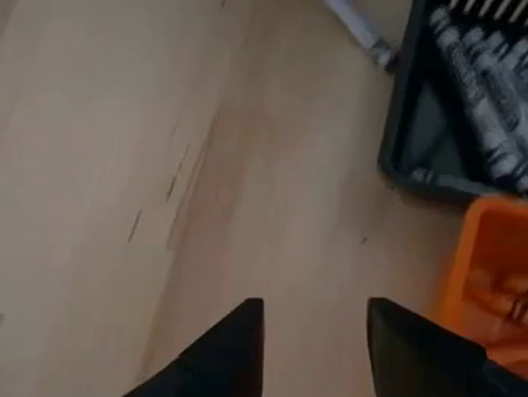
In the plane at right angles to the fingers, the tool must move to align with the white paper-wrapped crayon at pixel 504,159 by 8.3 cm to the right and 2.1 cm up.
Looking down the gripper's axis, the fingertips are behind the white paper-wrapped crayon at pixel 504,159 by 9.9 cm.
